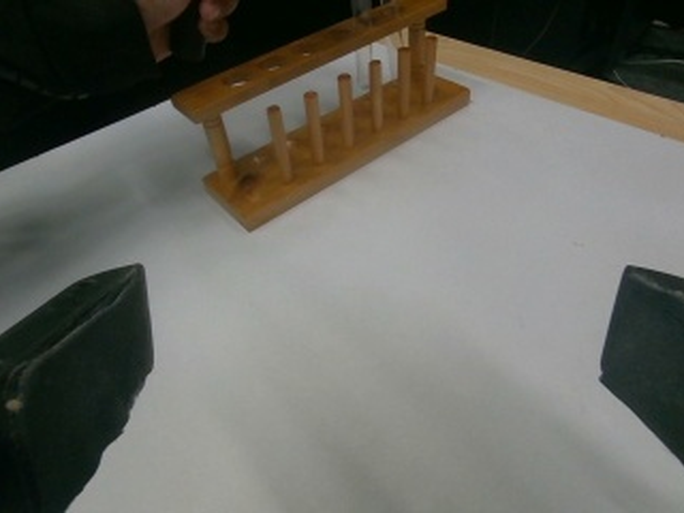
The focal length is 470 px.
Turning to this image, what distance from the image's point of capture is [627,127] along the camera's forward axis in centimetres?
37.8

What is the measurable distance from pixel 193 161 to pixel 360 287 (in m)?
0.211

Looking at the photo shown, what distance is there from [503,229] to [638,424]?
13.8cm

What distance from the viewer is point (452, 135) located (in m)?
0.394

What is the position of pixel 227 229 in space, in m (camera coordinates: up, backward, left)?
(0.020, -0.339, 0.084)

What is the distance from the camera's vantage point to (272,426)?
0.760 ft

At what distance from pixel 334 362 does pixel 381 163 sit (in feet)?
0.604

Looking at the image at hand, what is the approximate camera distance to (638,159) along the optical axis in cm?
34.9

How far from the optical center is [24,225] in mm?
365

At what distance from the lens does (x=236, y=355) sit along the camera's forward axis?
0.863ft

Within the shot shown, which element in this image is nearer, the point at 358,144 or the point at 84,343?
the point at 84,343

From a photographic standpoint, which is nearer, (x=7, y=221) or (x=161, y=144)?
(x=7, y=221)

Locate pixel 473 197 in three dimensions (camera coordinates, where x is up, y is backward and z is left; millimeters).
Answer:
(42, -337, -94)

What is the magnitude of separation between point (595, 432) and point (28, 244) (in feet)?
1.283

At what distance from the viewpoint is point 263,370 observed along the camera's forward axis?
0.255 meters

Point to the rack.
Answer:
(325,118)

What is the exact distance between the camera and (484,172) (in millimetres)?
357

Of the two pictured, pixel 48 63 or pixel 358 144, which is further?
pixel 358 144
